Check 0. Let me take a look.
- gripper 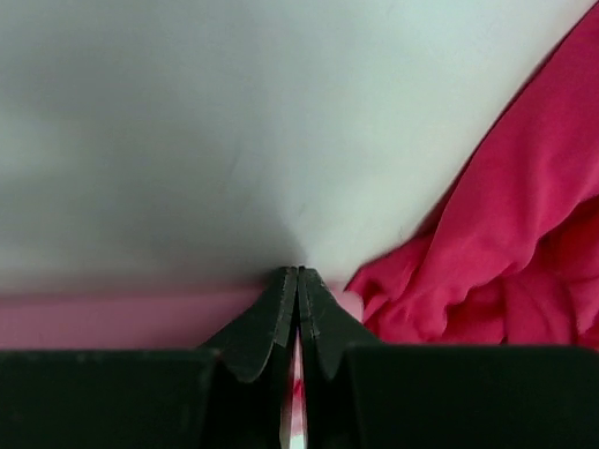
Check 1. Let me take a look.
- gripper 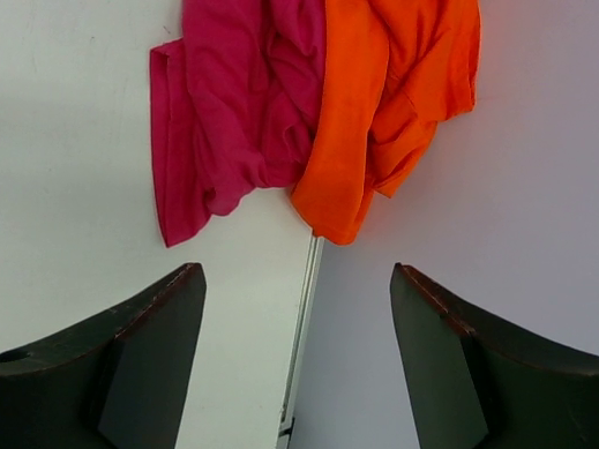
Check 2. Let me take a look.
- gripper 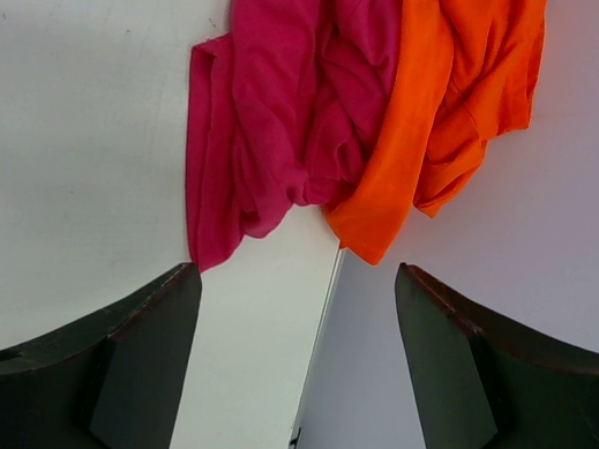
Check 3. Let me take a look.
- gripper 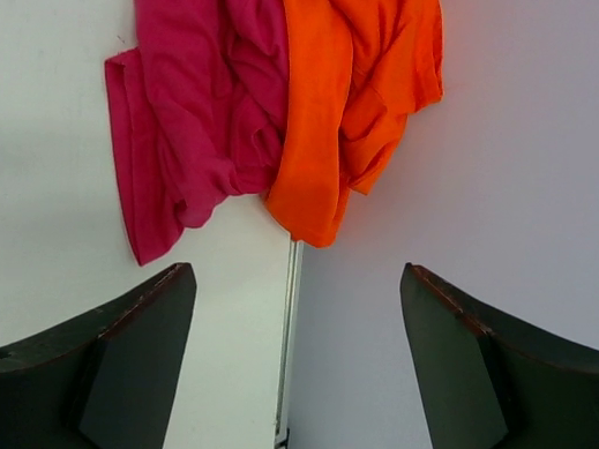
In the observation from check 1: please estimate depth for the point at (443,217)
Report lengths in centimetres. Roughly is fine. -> around 43 centimeters
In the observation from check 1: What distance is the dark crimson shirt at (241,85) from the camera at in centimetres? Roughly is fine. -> around 34 centimeters
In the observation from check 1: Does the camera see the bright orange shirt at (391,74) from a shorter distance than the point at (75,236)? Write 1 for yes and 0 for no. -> 0
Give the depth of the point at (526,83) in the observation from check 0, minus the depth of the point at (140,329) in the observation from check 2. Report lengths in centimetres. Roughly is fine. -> 5 centimeters
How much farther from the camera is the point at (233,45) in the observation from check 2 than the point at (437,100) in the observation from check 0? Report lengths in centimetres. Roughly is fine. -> 14 centimeters
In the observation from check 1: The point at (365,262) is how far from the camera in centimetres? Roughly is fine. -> around 49 centimeters
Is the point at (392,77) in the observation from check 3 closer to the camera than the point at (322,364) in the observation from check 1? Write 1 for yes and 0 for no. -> 1
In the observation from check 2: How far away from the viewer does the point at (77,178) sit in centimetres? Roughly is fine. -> around 24 centimeters
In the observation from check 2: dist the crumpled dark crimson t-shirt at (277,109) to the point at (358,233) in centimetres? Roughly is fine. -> around 13 centimeters
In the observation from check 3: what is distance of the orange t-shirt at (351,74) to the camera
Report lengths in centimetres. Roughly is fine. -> around 37 centimeters
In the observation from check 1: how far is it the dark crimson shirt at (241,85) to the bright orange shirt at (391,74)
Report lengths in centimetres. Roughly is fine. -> around 13 centimeters
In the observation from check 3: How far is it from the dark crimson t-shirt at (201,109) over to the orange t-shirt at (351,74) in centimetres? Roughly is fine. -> around 13 centimeters
